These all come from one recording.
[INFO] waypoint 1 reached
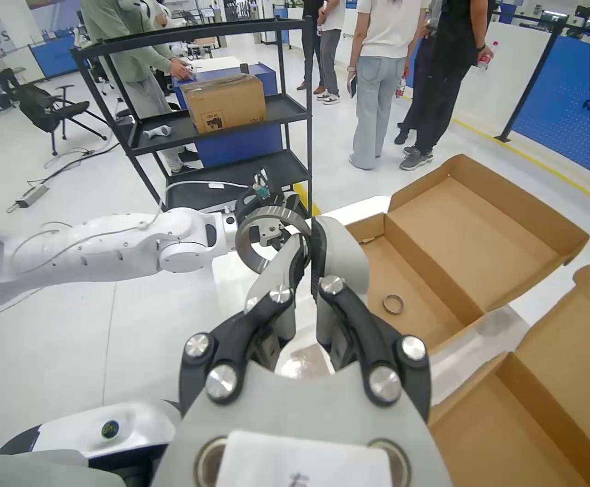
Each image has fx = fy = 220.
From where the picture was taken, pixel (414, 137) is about 249.8 centimetres away.
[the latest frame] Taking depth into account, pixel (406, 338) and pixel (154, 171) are 274.8 centimetres apart.
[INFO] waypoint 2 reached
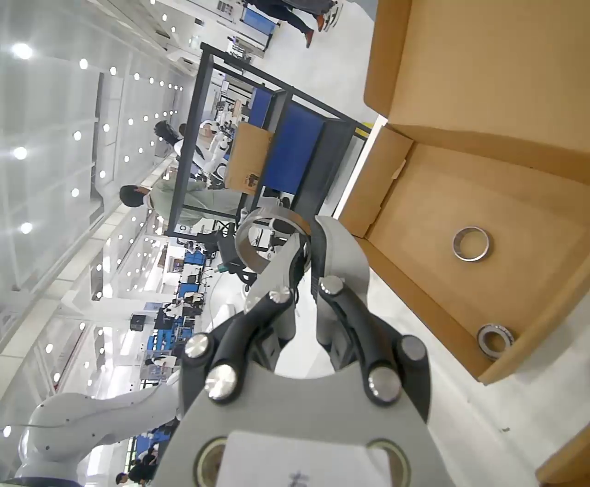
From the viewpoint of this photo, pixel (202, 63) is 79.0 centimetres away.
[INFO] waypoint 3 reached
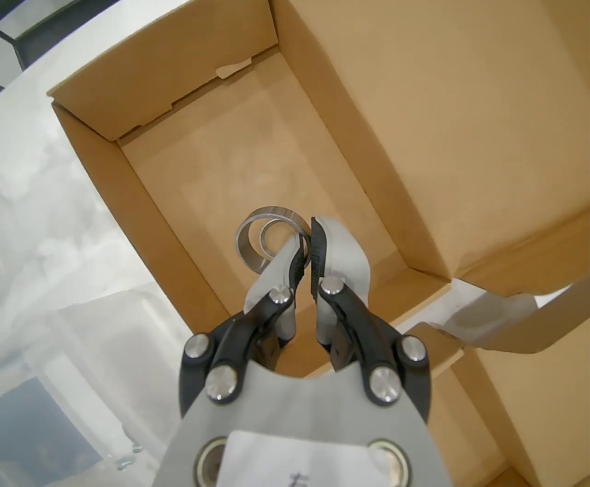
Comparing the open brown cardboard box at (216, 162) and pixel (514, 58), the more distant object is the open brown cardboard box at (216, 162).
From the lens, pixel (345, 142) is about 22.8 centimetres away.
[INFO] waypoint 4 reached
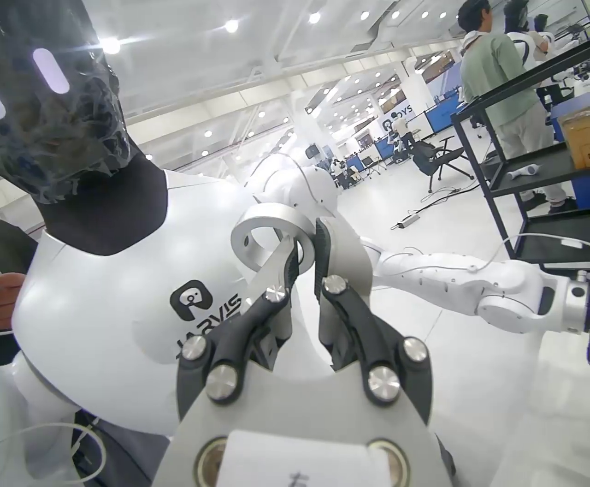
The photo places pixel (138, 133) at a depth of 363.4 centimetres.
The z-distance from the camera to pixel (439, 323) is 141.1 centimetres.
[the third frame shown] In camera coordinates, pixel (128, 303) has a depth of 23.6 centimetres.
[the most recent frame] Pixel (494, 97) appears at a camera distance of 74.1 centimetres.
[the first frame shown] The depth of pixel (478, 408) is 36.1 centimetres.
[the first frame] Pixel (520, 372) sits 35.3 centimetres from the camera.
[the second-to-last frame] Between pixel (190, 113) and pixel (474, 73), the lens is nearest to pixel (474, 73).
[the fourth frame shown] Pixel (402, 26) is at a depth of 540.7 centimetres.
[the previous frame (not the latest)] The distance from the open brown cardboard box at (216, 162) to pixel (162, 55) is 10.1 centimetres.
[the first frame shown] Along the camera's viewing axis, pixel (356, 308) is 7.9 centimetres out.
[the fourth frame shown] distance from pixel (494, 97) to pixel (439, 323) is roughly 127.4 centimetres
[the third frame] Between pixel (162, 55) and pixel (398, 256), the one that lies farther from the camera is pixel (398, 256).
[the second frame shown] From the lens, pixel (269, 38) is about 481.3 centimetres away.
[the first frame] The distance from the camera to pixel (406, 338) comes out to 7.1 centimetres.
